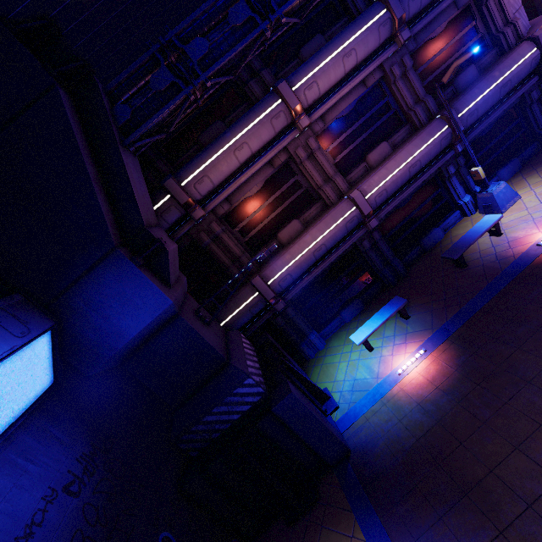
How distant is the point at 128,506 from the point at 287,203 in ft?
33.7

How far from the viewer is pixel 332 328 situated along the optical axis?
41.3 ft

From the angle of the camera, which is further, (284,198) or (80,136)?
(284,198)

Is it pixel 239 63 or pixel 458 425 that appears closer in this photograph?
pixel 458 425

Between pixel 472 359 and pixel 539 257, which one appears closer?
pixel 472 359

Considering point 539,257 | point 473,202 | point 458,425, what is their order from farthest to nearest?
1. point 473,202
2. point 539,257
3. point 458,425

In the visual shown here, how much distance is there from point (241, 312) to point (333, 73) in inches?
366

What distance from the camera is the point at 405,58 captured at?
1060 centimetres

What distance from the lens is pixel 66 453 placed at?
543 cm

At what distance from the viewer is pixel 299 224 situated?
1125 cm

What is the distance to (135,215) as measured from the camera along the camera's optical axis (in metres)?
6.69

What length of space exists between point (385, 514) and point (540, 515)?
112 inches

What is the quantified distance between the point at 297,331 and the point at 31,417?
9028mm

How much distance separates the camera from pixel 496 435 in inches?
233

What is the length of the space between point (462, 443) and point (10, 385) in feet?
30.8

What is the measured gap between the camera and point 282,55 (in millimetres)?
10312

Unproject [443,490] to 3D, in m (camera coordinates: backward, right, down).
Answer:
(-5.80, 3.69, 4.70)

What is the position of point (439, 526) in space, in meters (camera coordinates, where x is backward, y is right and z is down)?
(-5.42, 3.38, 5.10)

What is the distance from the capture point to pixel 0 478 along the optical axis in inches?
171

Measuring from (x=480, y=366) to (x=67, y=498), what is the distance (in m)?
9.69

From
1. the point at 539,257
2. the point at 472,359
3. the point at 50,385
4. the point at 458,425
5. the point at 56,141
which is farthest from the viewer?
the point at 539,257

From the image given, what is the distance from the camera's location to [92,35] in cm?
687

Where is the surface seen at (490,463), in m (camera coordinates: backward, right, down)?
(-5.63, 4.56, 4.00)
